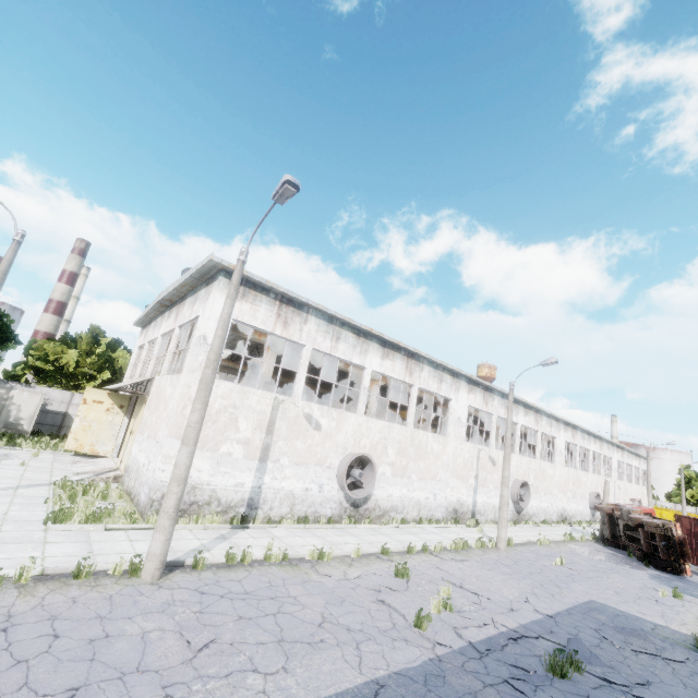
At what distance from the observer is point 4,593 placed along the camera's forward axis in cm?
673

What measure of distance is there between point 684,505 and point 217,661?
6913cm

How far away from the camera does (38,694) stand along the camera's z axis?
15.4 ft

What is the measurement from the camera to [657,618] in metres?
12.2

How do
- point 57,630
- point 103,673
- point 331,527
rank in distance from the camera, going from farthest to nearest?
point 331,527
point 57,630
point 103,673

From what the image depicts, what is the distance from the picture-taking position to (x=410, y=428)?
2114cm

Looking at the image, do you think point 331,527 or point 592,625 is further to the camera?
point 331,527

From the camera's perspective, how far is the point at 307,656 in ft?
21.5

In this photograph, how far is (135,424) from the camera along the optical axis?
18453 millimetres

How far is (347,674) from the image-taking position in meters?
6.25

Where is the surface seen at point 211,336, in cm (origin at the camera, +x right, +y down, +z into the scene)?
(-555, -50, 1405)

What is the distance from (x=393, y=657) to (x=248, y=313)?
12.4 meters

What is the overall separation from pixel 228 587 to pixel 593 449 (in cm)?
4579

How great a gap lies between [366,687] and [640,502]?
2464 inches

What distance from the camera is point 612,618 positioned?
37.3ft

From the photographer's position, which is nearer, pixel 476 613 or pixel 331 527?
pixel 476 613

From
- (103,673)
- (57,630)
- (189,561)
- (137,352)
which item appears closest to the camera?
(103,673)

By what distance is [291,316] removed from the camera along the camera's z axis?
54.1ft

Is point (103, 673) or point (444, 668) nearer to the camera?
point (103, 673)

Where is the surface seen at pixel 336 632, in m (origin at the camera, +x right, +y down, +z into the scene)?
(-0.27, 6.13, 7.56)

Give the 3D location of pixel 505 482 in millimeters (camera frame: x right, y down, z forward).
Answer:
(8499, 7255, 18953)

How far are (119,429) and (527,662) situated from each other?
23217 mm

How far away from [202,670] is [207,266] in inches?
514
